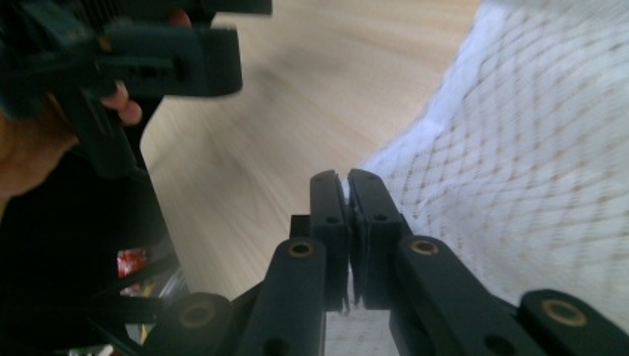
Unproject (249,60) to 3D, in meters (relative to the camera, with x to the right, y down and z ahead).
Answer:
(-0.056, -0.102, 0.280)

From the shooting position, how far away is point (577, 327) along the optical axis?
50 millimetres

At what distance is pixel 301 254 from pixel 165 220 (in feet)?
0.820

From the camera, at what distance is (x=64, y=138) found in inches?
7.31

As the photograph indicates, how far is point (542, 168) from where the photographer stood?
10.5cm

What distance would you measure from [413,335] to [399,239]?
20 mm

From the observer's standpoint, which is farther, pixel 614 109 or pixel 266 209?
pixel 266 209

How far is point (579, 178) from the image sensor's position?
97mm

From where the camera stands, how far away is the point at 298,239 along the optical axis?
73 mm

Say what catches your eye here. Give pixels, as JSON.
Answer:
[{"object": "white mesh bag", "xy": [534, 149]}]

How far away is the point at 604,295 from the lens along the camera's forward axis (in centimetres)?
8.5

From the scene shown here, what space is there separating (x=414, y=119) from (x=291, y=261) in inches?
4.22

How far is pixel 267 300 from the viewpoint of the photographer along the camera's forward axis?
55 mm

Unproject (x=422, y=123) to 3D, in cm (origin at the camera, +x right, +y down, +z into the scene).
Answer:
(4.9, -2.4, 14.5)

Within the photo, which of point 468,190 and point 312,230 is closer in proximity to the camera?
point 312,230

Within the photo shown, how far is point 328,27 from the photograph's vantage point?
0.219 metres

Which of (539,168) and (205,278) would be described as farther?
(205,278)

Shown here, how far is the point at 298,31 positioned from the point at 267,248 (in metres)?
0.162
